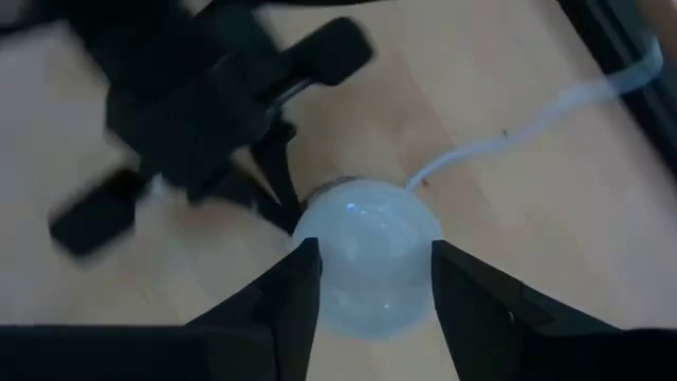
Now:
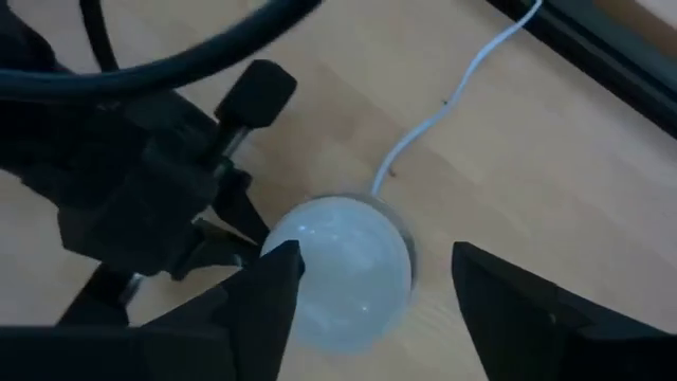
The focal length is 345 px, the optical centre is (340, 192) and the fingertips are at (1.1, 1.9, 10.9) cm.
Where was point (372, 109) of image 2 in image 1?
[430, 115]
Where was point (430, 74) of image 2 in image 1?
[500, 100]
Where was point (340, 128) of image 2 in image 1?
[390, 119]
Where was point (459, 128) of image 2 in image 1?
[509, 165]
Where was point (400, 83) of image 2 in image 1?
[467, 97]
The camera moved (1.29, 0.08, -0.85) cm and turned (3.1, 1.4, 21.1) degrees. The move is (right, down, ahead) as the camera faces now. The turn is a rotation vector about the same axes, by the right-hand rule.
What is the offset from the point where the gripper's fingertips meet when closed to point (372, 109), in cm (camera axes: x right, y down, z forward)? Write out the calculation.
Match in image 1: (430, 115)
Lens distortion: small
Corrected for the turn = (430, 115) rotated by (-3.1, -1.4, -21.1) degrees = (390, 109)
Parallax in x = 390 − 372 = 18 px
Pixels from centre = 390 − 340 = 50 px
Depth = (focal length × move right − pixels from centre × move ahead) ÷ parallax = (345 × 1.29 − 50 × (-0.85)) ÷ 18 = (445.05 − (-42.5)) ÷ 18 = 487.55 ÷ 18 = 27.1 cm
Right of the camera = (x − centre x) × depth ÷ focal length = (372 − 340) × 27.1 ÷ 345 = 2.5 cm
Down from the camera = (y − centre y) × depth ÷ focal length = (109 − 192) × 27.1 ÷ 345 = -6.5 cm
From the fingertips = (right, down, depth) − fingertips = (2.5, -6.5, 27.1) − (1.1, 1.9, 10.9) = (1.4, -8.4, 16.2) cm
Between the fingers? no
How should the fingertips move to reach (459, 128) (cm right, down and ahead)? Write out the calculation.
Match in image 1: (509, 165)
Lens distortion: small
Corrected for the turn = (509, 165) rotated by (-3.1, -1.4, -21.1) degrees = (480, 127)
Parallax in x = 480 − 459 = 21 px
Pixels from centre = 480 − 340 = 140 px
Depth = (focal length × move right − pixels from centre × move ahead) ÷ parallax = (345 × 1.29 − 140 × (-0.85)) ÷ 21 = (445.05 − (-119)) ÷ 21 = 564.05 ÷ 21 = 26.9 cm
Right of the camera = (x − centre x) × depth ÷ focal length = (459 − 340) × 26.9 ÷ 345 = 9.3 cm
Down from the camera = (y − centre y) × depth ÷ focal length = (128 − 192) × 26.9 ÷ 345 = -5.0 cm
From the fingertips = (right, down, depth) − fingertips = (9.3, -5.0, 26.9) − (1.1, 1.9, 10.9) = (8.2, -6.9, 16.0) cm
Between the fingers? no
